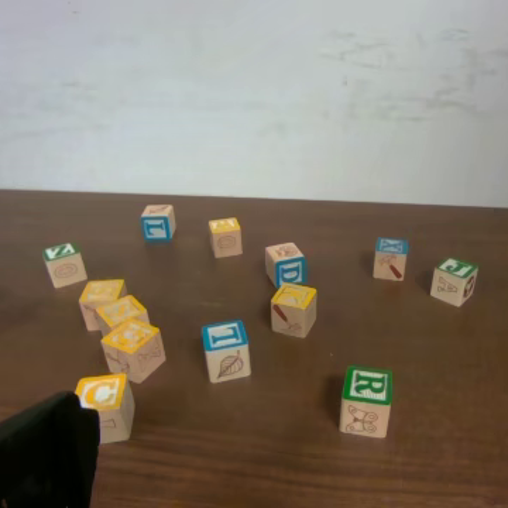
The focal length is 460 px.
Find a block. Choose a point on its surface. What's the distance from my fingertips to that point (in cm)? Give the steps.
Where the fingertips would meet: at (308, 420), depth ≈ 9.5 cm
Block: at (367, 381), depth ≈ 29.5 cm
Ahead = object depth − fingertip depth = 29.5 − 9.5 = 20.0 cm
Right of the fingertips ≈ 3.8 cm
Down from the fingertips ≈ 4.8 cm
Distance = √(ahead² + right² + down²) = √(20.0² + 3.8² + 4.8²) = 20.9 cm
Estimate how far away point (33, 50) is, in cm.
56.5
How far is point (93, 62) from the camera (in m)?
0.568
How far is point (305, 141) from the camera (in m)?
0.603
